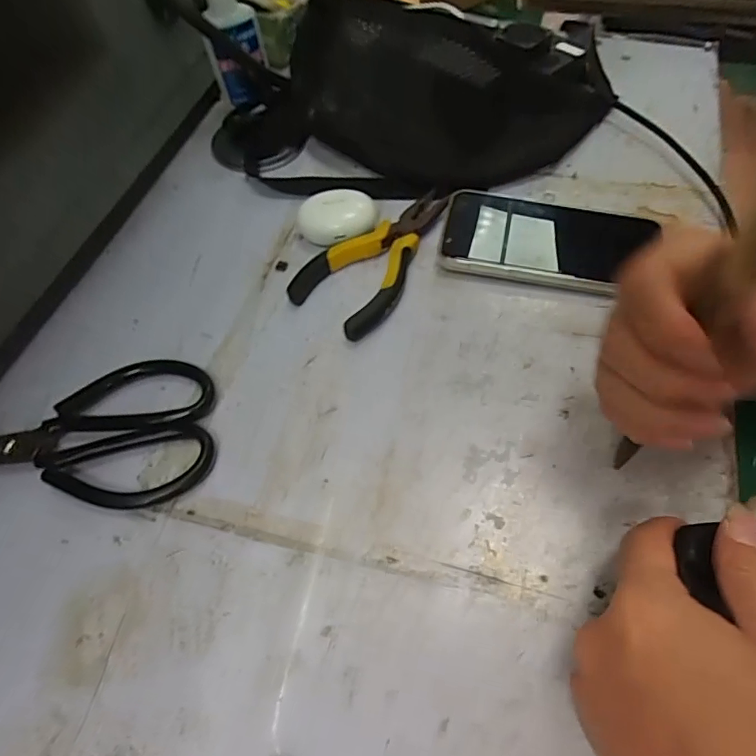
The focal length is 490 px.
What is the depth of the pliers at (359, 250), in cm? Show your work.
Opposite edges: (290, 300), (450, 196)
Actual size parallel to the image plane ≈ 14.3 cm
Size in pixels = √((450 − 290)² + (300 − 196)²) = 191 px
Distance = focal length × actual size / size in pixels = 490 × 14.3 / 191 = 36.7 cm
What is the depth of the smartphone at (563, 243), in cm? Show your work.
Opposite edges: (447, 211), (647, 243)
Actual size parallel to the image plane ≈ 15.3 cm
Size in pixels = √((647 − 447)² + (243 − 211)²) = 203 px
Distance = focal length × actual size / size in pixels = 490 × 15.3 / 203 = 36.9 cm
